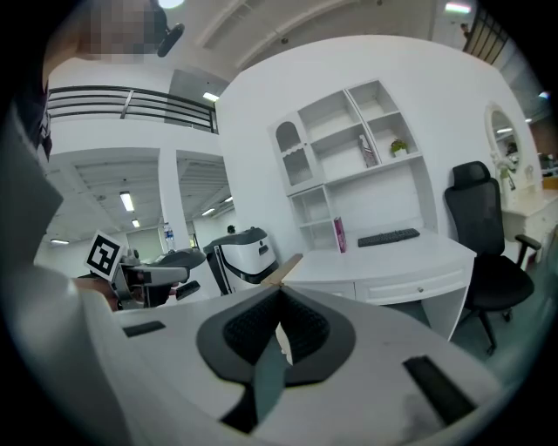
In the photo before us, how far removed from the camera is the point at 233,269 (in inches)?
46.22

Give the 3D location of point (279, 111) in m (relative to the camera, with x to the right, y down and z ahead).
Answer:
(-0.001, -1.280, 1.298)

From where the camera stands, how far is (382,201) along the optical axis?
3.040 ft

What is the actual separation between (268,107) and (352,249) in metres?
1.83

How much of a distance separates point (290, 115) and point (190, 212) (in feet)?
21.24

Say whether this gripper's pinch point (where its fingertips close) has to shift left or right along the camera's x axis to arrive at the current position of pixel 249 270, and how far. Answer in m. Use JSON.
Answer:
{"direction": "left", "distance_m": 0.270}

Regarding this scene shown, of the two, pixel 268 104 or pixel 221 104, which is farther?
pixel 221 104

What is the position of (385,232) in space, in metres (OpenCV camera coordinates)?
(0.906, 0.113, 0.939)

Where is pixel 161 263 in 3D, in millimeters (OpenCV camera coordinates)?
(-680, 258, 586)

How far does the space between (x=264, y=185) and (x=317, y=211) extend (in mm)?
737

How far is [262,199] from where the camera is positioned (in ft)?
5.41

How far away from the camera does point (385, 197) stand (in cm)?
90.7

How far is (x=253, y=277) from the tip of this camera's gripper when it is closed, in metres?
1.19

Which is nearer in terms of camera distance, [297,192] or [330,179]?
[297,192]

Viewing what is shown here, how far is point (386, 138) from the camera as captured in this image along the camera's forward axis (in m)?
0.79

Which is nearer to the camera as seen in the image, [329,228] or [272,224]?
[329,228]

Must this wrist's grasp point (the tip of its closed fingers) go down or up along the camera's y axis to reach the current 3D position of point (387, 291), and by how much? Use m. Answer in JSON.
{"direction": "down", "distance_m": 0.278}

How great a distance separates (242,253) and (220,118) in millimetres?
2474

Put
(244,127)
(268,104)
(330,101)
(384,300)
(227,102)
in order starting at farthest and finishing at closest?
(227,102) → (244,127) → (268,104) → (330,101) → (384,300)

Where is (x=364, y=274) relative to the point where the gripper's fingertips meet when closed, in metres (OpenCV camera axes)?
(0.410, 0.212, 0.423)

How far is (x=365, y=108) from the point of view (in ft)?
2.72

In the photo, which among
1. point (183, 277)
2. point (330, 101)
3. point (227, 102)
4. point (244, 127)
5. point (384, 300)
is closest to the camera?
point (183, 277)

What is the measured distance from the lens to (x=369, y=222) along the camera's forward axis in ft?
3.31

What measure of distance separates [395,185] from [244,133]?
6.276 ft

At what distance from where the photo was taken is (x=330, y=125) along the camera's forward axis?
3.334 ft

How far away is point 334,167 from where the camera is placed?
108.0 centimetres

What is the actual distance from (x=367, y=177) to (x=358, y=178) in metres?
0.07
